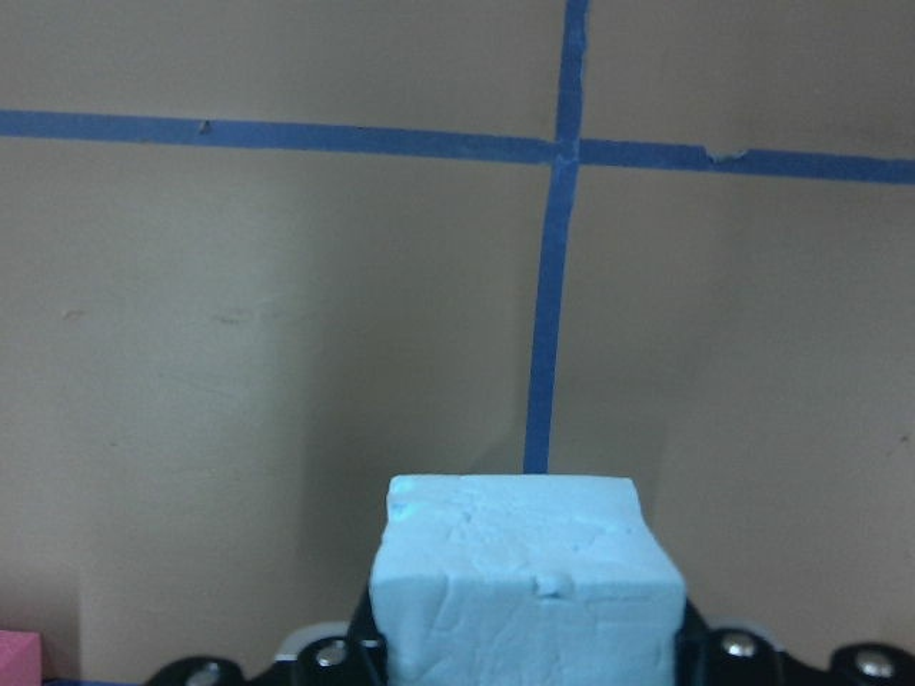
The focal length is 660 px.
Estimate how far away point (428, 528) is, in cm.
14.7
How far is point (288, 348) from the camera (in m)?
0.265
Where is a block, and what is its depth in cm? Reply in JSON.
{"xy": [512, 579], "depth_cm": 12.6}
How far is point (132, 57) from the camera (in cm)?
24.9
